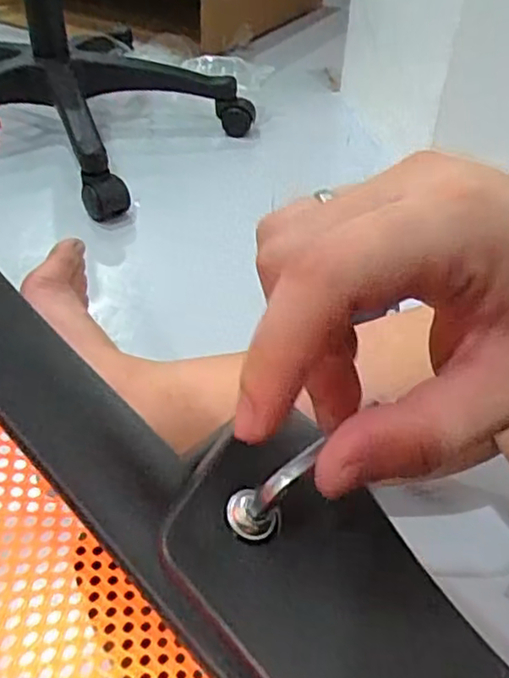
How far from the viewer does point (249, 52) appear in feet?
4.661

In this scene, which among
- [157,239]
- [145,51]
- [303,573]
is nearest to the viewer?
[303,573]

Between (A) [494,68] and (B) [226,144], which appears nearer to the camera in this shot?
(A) [494,68]

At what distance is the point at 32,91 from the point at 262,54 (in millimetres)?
692

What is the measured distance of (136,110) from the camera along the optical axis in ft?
3.474

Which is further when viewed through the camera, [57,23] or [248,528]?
[57,23]

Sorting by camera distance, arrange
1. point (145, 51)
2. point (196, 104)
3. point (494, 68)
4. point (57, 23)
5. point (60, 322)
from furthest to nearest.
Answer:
point (145, 51)
point (196, 104)
point (57, 23)
point (494, 68)
point (60, 322)

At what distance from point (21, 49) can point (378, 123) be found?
0.525 meters

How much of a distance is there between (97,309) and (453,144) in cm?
51.5

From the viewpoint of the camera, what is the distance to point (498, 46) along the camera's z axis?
0.671m

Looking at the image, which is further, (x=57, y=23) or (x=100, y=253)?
(x=57, y=23)

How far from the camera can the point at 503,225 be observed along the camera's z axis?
13.5cm

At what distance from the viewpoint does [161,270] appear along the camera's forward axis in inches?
29.96

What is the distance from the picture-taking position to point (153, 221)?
2.674 ft

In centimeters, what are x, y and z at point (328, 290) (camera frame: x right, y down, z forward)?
(1.5, -1.0, 12.6)

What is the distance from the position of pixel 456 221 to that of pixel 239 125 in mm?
924

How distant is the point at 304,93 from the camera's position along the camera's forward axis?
3.659 ft

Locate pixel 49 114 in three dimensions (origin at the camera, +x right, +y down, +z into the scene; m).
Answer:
(-0.323, -0.355, 1.012)

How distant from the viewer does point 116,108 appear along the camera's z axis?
1043 millimetres

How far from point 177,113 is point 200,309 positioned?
0.470 metres

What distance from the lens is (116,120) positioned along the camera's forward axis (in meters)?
1.027

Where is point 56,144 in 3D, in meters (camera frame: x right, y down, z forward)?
(-0.290, -0.286, 0.941)

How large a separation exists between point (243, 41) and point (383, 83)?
71.9cm
